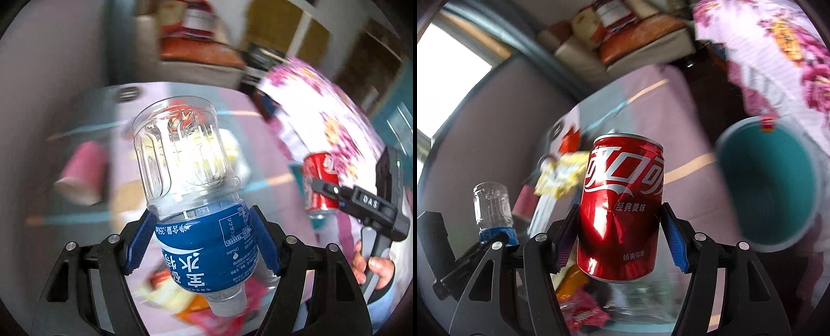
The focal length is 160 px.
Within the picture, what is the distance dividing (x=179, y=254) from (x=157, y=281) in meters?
0.137

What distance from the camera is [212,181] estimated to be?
0.101m

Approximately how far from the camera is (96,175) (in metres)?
0.217

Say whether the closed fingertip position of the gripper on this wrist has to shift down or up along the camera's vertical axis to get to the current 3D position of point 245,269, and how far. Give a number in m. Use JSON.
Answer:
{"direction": "down", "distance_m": 0.033}

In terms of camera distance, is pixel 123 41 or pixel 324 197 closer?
pixel 324 197

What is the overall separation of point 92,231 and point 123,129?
21.5 centimetres

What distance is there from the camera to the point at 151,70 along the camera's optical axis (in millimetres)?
898

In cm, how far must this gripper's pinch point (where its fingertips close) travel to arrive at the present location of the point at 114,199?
17.1

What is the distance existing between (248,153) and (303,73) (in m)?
0.748

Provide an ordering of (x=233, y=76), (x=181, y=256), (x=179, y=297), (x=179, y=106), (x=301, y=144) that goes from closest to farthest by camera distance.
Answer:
(x=181, y=256) → (x=179, y=106) → (x=179, y=297) → (x=301, y=144) → (x=233, y=76)

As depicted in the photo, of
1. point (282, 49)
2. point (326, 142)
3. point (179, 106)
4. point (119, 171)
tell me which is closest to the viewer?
point (179, 106)

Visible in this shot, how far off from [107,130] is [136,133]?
0.247 m

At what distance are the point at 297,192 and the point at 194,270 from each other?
0.320 m

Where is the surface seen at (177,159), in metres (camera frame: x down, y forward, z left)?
(-0.006, 0.100, 0.016)

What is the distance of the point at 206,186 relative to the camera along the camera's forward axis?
0.321ft

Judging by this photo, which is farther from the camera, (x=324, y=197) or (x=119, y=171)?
(x=119, y=171)

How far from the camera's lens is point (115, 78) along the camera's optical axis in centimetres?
83.3

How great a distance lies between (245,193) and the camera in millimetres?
284

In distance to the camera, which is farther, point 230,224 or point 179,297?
point 179,297

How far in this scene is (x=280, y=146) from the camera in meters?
0.723

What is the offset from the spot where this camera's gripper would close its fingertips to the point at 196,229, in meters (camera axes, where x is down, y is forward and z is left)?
(0.000, -0.046, 0.003)

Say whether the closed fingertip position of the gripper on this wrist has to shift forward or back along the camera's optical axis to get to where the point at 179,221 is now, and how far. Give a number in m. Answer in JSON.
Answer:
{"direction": "back", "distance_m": 0.042}

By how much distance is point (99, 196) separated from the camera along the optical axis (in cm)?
22.2

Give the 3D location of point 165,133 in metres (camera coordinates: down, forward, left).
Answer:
(-0.023, 0.102, 0.024)

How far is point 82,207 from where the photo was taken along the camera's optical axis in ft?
0.669

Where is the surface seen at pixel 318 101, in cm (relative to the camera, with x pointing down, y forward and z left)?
(-30.0, 52.2, -52.6)

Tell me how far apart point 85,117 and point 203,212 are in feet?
1.270
